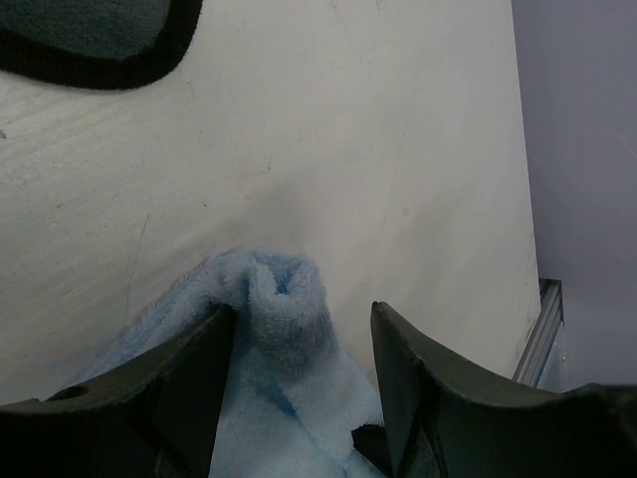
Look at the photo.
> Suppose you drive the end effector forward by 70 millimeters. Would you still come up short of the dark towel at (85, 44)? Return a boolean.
false
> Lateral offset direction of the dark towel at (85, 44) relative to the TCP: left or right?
left
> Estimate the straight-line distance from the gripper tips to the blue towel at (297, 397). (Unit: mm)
roughly 45 millimeters
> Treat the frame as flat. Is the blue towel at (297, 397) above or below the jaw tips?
below
